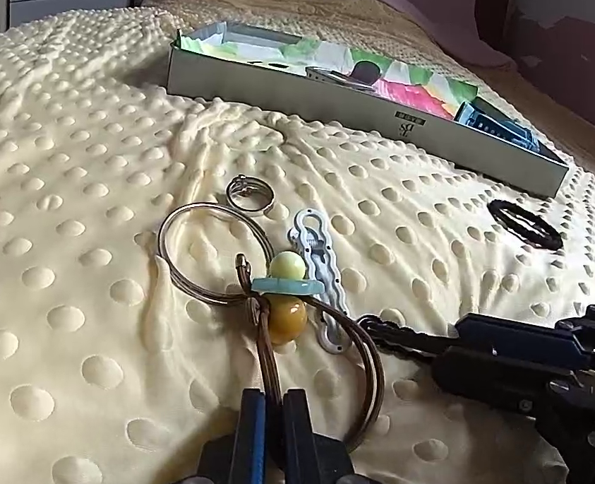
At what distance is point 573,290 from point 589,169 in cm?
75.7

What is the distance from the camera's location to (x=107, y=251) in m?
0.144

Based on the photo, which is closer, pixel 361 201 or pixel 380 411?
pixel 380 411

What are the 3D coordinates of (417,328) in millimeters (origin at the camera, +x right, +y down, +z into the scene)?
(47, 33, 163)

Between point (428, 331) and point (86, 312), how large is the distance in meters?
0.124

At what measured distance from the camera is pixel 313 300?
14.7 cm

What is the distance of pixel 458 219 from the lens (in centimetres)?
22.5

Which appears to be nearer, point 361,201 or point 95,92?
point 361,201

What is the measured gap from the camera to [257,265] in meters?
0.162

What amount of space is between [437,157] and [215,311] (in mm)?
254

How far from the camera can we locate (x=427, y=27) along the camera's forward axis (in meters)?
1.297

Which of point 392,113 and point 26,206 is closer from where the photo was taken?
point 26,206

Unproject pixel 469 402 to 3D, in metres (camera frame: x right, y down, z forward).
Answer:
(0.062, 0.056, 0.140)

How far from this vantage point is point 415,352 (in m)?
0.156

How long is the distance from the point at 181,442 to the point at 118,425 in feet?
0.056

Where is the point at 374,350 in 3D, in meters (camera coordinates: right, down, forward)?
(0.027, 0.036, 0.144)

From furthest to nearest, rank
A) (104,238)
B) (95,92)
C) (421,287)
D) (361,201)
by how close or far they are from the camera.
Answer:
(95,92), (361,201), (421,287), (104,238)

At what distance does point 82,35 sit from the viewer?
17.03 inches

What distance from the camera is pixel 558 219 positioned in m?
0.301

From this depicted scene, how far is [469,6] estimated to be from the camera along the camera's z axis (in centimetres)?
155.9

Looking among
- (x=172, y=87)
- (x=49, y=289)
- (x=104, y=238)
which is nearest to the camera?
(x=49, y=289)

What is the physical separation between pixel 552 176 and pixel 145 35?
45.4 cm

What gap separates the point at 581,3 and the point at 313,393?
5.930 ft
